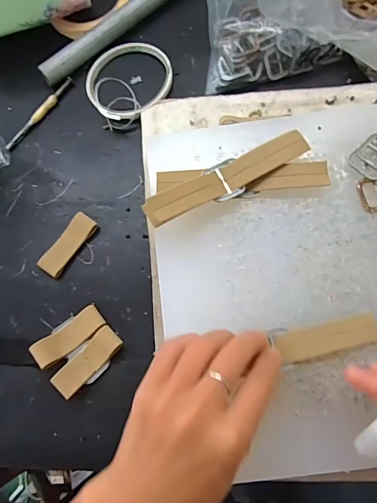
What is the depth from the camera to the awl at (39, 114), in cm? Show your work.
Opposite edges: (72, 79), (7, 150)
Physical size across the line of sight ≈ 9.4 cm
Size in pixels = √((72 − 7)² + (150 − 79)²) = 96 px
Focal length ≈ 370 px
Distance = focal length × physical size / size in pixels = 370 × 9.4 / 96 = 36.2 cm
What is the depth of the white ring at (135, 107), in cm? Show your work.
Opposite edges: (94, 107), (165, 53)
Physical size across the line of sight ≈ 8.7 cm
Size in pixels = √((165 − 94)² + (107 − 53)²) = 89 px
Distance = focal length × physical size / size in pixels = 370 × 8.7 / 89 = 36.2 cm
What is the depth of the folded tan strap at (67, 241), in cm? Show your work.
Opposite edges: (90, 217), (45, 273)
Physical size across the line of sight ≈ 6.3 cm
Size in pixels = √((90 − 45)² + (273 − 217)²) = 72 px
Distance = focal length × physical size / size in pixels = 370 × 6.3 / 72 = 32.4 cm
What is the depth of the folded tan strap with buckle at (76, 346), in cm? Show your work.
Opposite edges: (50, 382), (116, 333)
Physical size across the line of sight ≈ 6.6 cm
Size in pixels = √((116 − 50)² + (382 − 333)²) = 82 px
Distance = focal length × physical size / size in pixels = 370 × 6.6 / 82 = 29.8 cm
